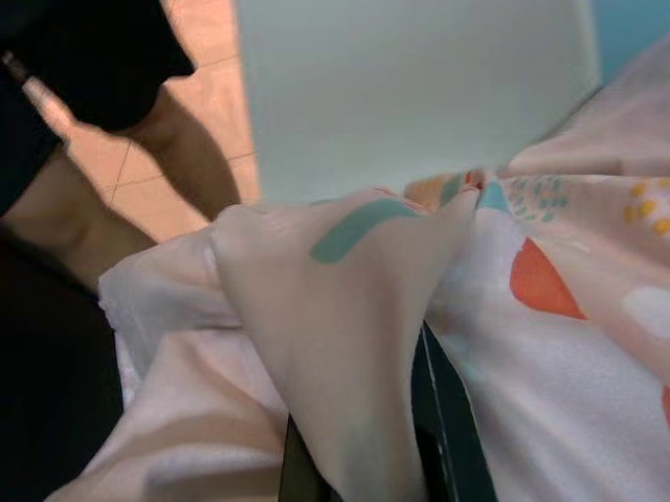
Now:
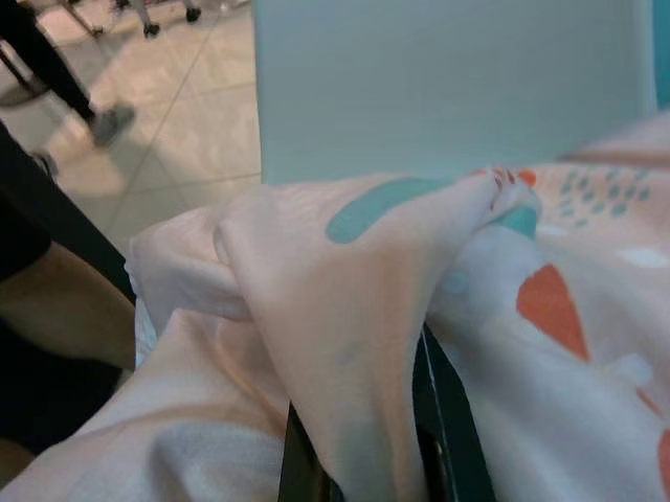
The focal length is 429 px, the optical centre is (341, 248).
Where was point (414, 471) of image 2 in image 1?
on the gripper
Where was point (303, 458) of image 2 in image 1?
on the gripper
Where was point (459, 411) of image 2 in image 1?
on the gripper
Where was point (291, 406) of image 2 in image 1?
on the gripper
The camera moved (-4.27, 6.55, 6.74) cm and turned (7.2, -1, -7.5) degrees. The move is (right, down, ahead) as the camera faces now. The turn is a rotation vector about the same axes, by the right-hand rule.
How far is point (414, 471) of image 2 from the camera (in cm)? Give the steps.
Match in image 1: it moves with the camera, so can't triangulate
Depth by eye ≈ 6.2 cm
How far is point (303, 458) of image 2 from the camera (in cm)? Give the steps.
Match in image 1: it moves with the camera, so can't triangulate
Depth by eye ≈ 6.2 cm
